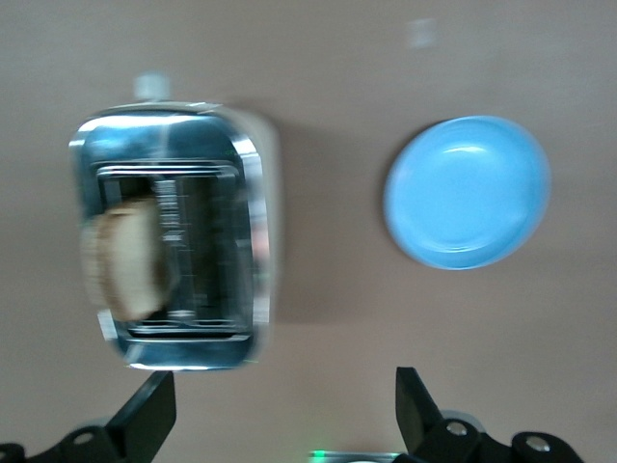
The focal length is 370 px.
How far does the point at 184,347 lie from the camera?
1.171 ft

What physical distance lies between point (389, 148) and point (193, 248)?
0.915 ft

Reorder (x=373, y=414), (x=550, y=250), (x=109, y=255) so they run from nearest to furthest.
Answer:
(x=109, y=255) < (x=550, y=250) < (x=373, y=414)

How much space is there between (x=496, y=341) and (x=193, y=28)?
59.9 centimetres

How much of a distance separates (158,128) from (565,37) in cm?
46.9

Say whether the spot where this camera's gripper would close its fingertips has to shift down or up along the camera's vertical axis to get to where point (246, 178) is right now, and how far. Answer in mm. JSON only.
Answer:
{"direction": "up", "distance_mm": 108}

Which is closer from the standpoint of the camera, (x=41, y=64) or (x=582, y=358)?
(x=41, y=64)

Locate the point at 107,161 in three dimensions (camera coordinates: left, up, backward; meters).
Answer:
(0.164, 0.059, -0.298)

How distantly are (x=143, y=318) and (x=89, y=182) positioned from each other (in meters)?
0.131

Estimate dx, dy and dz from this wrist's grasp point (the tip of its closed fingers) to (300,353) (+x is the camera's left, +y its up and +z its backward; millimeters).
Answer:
(7, -118, -407)

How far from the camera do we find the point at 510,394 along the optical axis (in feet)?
1.962

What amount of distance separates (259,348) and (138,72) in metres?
0.354

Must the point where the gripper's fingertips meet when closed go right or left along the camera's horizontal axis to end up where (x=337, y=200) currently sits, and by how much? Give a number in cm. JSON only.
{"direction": "right", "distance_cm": 4.5}

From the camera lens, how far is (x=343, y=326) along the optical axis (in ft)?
1.826

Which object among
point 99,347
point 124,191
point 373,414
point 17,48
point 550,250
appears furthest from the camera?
point 373,414

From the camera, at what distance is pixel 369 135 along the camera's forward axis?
47.1cm

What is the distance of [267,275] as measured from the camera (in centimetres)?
34.4

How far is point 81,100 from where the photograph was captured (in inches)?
17.86

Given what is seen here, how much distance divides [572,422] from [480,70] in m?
0.584

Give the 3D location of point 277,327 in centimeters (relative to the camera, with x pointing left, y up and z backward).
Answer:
(5.1, -13.7, -55.6)

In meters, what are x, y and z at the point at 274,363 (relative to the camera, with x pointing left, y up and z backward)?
(0.058, -0.197, -0.577)

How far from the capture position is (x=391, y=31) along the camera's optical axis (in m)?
0.435

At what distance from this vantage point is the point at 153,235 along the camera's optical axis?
32.1 centimetres

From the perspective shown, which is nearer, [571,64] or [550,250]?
[571,64]

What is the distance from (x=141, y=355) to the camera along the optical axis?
359 mm

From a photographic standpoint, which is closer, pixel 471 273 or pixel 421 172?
pixel 421 172

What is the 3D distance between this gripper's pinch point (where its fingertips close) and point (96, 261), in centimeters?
19.4
